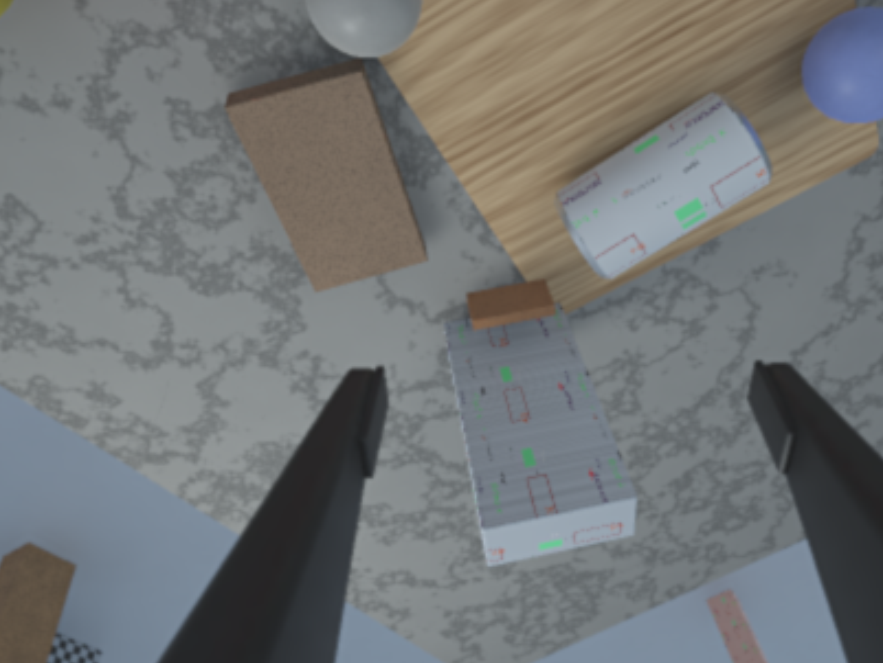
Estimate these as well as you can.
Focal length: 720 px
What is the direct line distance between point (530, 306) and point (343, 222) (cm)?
14 centimetres.
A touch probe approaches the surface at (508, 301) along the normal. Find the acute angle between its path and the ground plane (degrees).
1 degree.
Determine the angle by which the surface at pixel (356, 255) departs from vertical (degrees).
90 degrees.
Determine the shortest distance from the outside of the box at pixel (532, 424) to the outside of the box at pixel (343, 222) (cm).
7 centimetres.
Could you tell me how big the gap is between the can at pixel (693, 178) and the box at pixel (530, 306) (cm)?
4 centimetres.
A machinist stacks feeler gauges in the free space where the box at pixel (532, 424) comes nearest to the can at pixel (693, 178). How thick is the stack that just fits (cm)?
6 centimetres.
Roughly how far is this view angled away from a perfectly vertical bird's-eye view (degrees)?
42 degrees.
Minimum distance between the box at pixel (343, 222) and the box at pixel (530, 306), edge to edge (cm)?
5 centimetres.
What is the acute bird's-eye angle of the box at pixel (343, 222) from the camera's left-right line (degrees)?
75 degrees.
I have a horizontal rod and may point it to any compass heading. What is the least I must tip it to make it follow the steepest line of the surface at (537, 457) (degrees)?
90 degrees.
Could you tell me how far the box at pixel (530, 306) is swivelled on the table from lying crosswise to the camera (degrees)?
8 degrees.
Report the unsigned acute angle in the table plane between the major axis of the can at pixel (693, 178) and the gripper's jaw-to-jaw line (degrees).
31 degrees.
